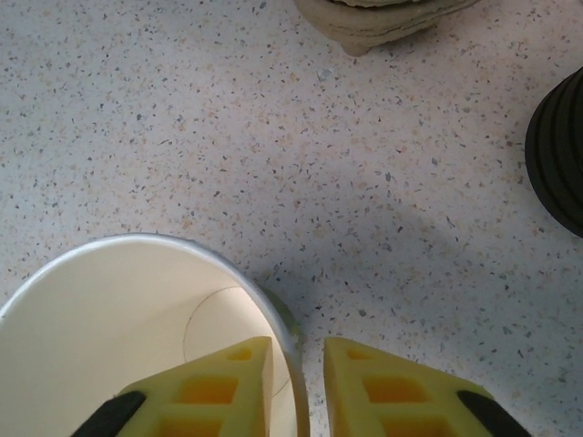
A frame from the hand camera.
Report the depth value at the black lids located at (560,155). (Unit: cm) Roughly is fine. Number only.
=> 15
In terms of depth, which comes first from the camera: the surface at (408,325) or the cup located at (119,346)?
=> cup located at (119,346)
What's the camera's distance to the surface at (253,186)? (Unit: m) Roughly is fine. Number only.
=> 0.20
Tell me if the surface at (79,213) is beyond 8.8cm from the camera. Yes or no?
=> yes
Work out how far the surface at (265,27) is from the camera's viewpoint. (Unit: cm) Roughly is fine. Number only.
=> 22
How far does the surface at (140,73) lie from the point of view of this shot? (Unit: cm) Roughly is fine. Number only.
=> 23
